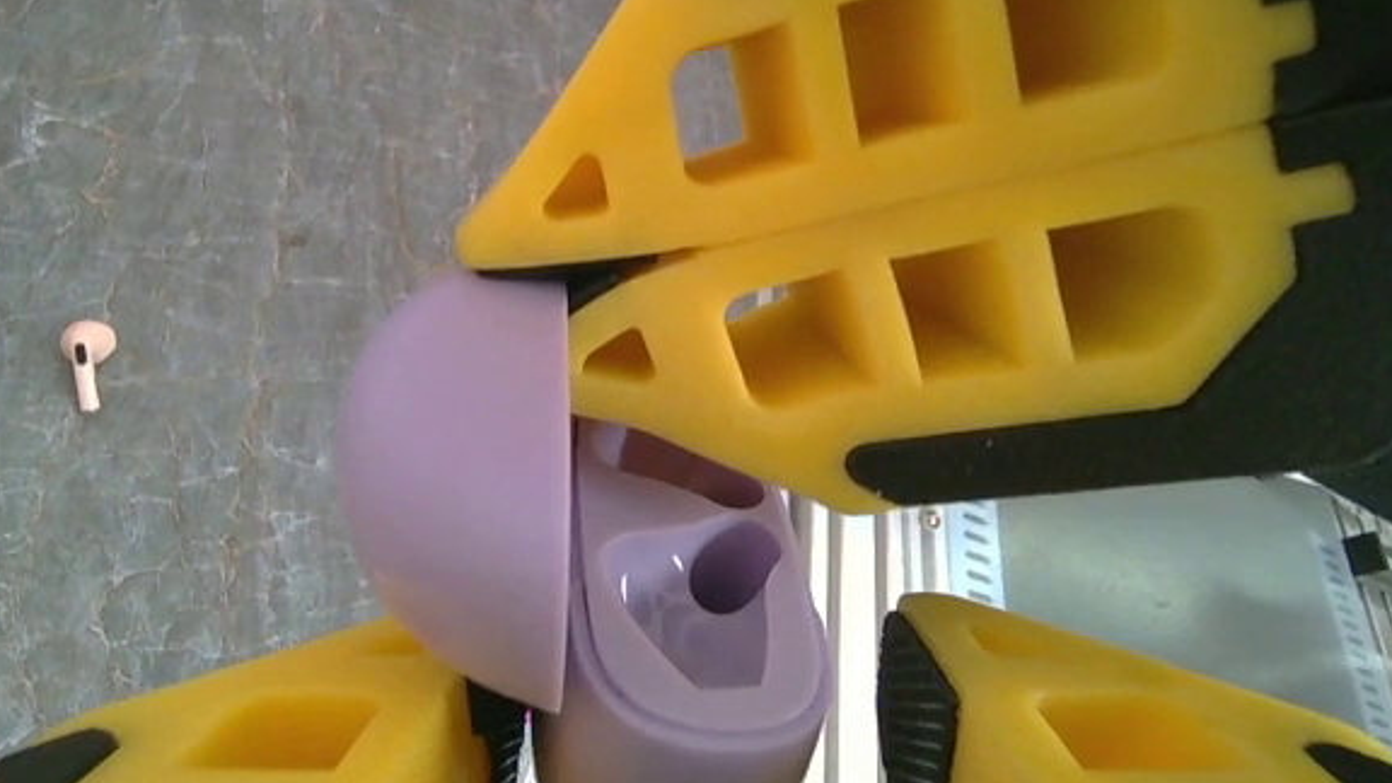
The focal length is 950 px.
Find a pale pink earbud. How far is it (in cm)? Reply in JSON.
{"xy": [88, 341], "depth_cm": 32.6}
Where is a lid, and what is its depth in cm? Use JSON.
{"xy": [453, 416], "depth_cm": 7.0}
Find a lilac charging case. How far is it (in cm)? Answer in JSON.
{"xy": [673, 755], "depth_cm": 6.7}
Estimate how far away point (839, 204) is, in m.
0.07
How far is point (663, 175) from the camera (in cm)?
7.3
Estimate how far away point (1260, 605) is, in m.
0.64
